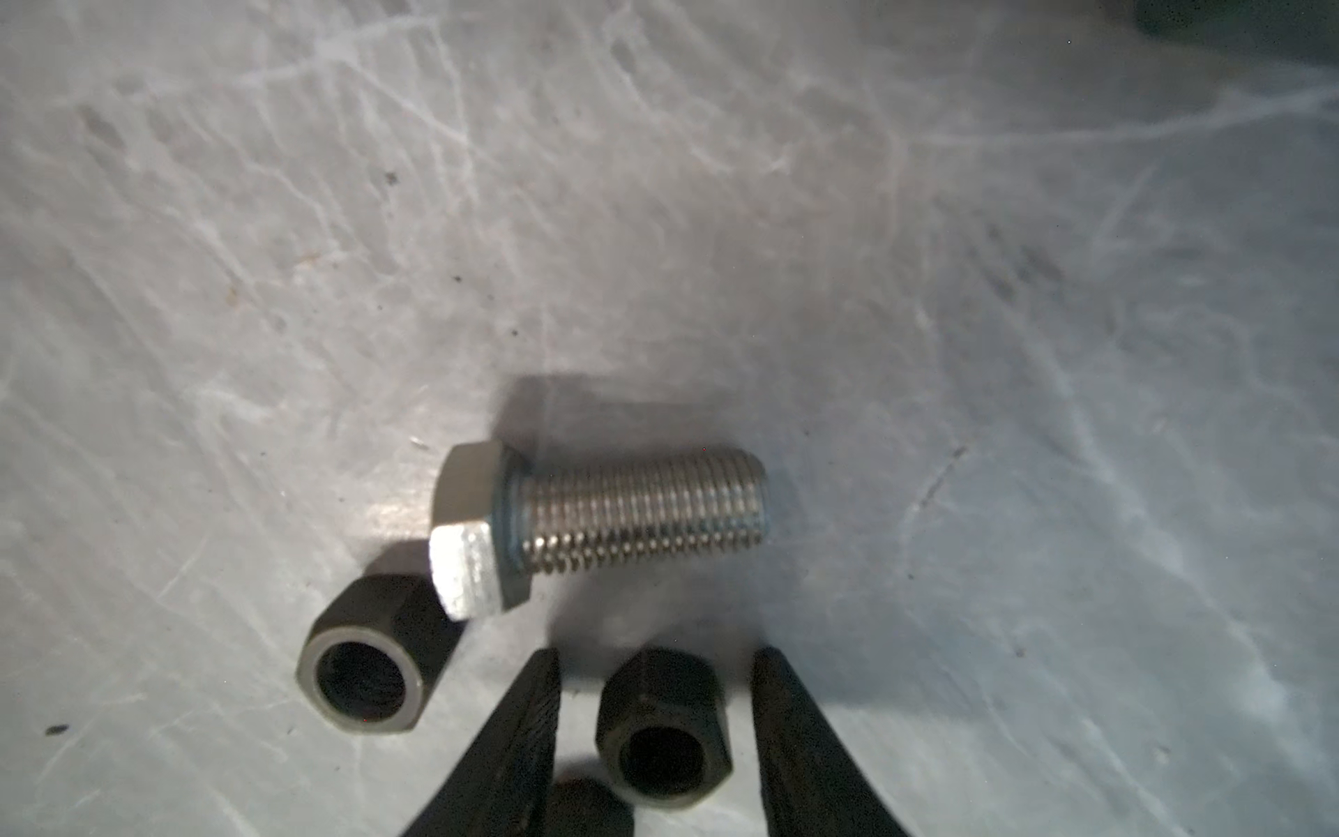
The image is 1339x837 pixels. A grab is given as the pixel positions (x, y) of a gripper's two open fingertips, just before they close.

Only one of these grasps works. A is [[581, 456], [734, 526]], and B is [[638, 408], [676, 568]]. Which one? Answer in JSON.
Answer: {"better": "B", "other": "too_narrow"}

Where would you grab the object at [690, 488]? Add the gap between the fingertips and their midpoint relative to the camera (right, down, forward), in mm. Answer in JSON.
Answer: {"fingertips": [[610, 595], [621, 377]], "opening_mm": 39, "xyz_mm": [-7, 14, 81]}

